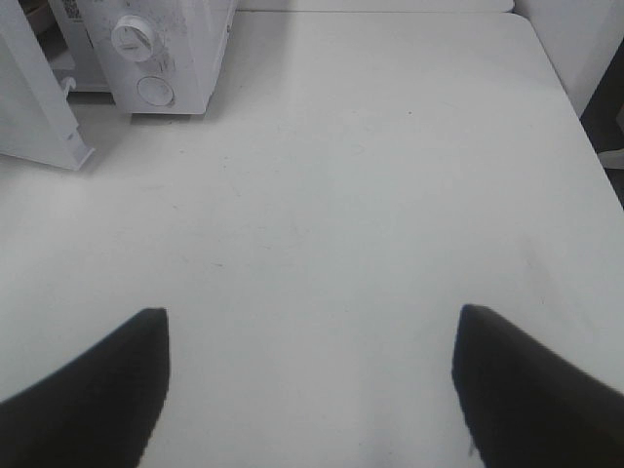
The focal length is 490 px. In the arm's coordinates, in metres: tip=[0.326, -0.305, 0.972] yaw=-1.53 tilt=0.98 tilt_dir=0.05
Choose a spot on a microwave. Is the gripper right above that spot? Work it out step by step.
Microwave: pixel (167, 50)
Spot straight below the gripper: below the image
Error right in the image ≈ -0.131 m
Error up in the image ≈ 0.351 m
Image right, in the arm's axes = (cos(yaw), sin(yaw)) = (cos(-1.53), sin(-1.53)) = (0.041, -0.999)
Image up, in the arm's axes = (-sin(yaw), cos(yaw)) = (0.999, 0.041)
Move = error right × image right + error up × image up = -0.131 × (0.041, -0.999) + 0.351 × (0.999, 0.041) = (0.345, 0.145) m
Goal = tip + move = (0.326, -0.305) + (0.345, 0.145) = (0.671, -0.160) m
Distance to move = √(0.345² + 0.145²) = 0.374 m
Lined up (within 0.02 m)? 0.374 ≥ 0.02, so no
